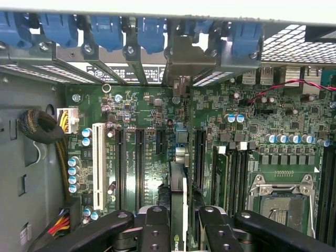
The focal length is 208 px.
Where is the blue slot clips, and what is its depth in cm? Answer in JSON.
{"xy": [150, 31], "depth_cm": 8.7}
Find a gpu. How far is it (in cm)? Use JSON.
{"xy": [178, 183], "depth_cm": 14.2}
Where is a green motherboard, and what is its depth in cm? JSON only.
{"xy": [152, 162], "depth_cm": 21.6}
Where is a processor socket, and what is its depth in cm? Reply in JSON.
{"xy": [281, 201], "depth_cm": 22.7}
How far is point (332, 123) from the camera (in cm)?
22.3
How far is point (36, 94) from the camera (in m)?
0.17
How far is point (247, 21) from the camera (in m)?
0.06
